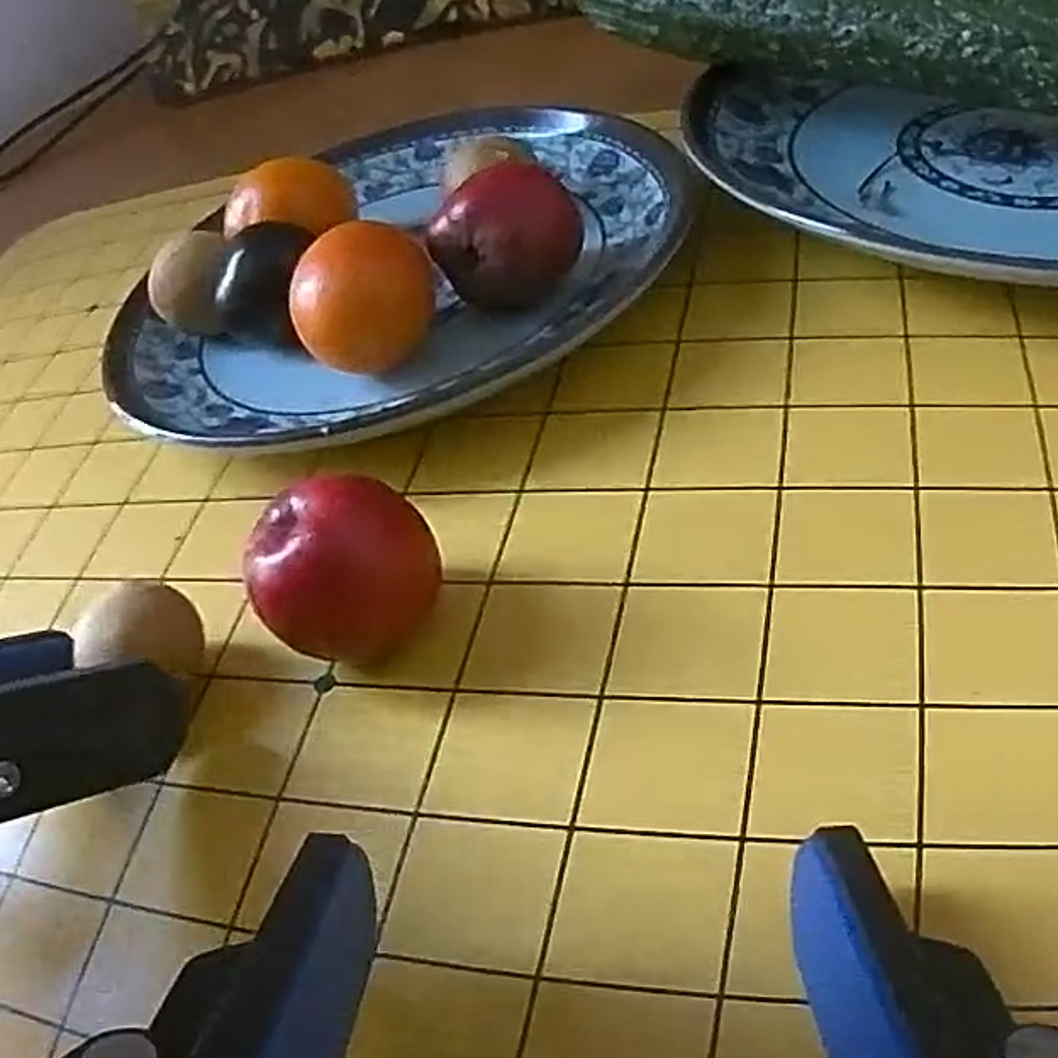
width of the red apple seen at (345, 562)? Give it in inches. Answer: About 1.2 in, judging by the image.
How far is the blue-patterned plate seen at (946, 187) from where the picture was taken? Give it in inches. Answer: Around 8.9 in.
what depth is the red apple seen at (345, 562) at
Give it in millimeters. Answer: It's roughly 150 mm from the lens.
